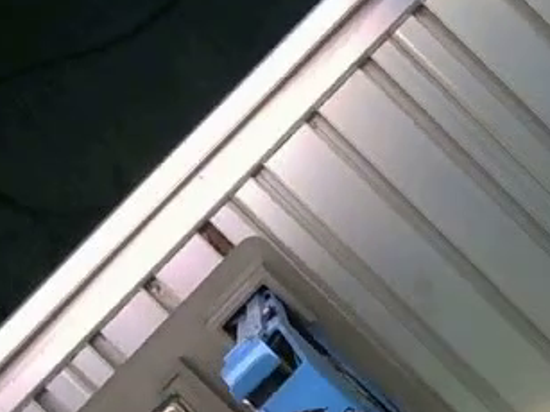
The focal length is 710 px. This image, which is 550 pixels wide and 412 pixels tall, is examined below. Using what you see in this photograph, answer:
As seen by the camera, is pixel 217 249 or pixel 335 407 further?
pixel 217 249

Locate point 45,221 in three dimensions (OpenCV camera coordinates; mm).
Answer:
(-382, 25, 1180)

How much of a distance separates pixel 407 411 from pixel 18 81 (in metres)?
1.004

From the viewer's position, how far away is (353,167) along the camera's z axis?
0.368 metres

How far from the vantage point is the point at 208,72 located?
3.909 feet

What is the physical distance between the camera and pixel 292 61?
0.366 meters

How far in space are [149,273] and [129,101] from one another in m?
0.867

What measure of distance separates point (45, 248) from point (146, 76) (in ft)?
1.092

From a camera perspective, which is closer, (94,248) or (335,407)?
(335,407)

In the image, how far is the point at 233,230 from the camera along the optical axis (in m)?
0.364

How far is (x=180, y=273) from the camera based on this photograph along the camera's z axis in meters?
0.364

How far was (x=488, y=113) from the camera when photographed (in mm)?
370

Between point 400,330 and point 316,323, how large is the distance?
0.044 metres

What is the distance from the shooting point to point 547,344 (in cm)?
37.2

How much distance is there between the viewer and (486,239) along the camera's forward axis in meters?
0.370

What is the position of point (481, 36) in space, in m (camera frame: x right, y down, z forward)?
(0.108, -0.089, 0.370)

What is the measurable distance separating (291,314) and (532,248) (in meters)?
0.133

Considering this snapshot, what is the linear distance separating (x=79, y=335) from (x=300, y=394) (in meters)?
0.187

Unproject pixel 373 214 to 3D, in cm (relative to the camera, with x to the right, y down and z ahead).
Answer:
(5.1, 0.4, 36.8)

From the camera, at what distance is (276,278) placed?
35.9cm
